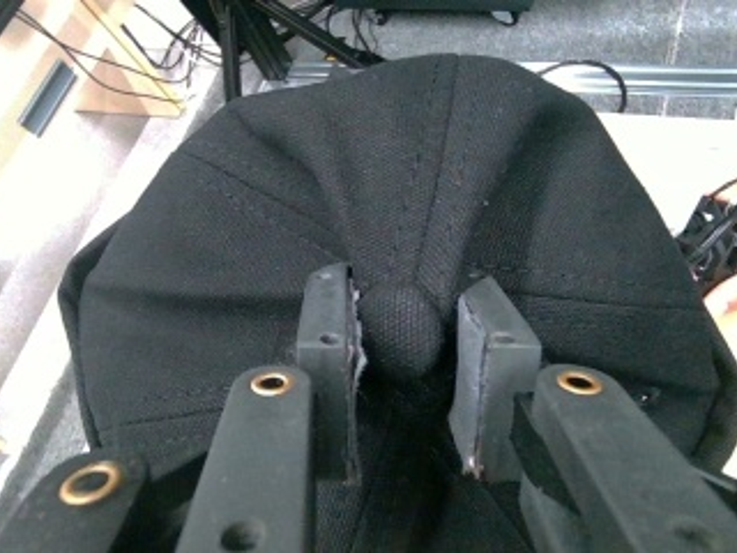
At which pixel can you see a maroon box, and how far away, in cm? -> no maroon box in view
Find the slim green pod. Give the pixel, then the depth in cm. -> can't see any slim green pod
Point to the round top button, then give the depth in cm. -> column 404, row 330, 10 centimetres
